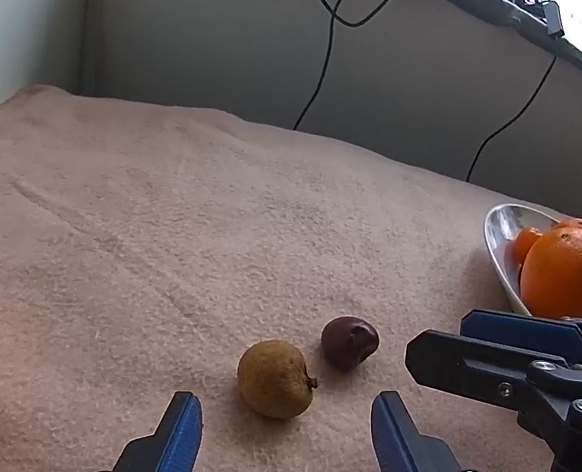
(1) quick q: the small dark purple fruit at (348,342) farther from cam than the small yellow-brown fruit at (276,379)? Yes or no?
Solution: Yes.
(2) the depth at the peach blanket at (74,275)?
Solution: 17.3 centimetres.
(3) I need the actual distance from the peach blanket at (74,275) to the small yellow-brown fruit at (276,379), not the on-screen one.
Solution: 10.3 centimetres.
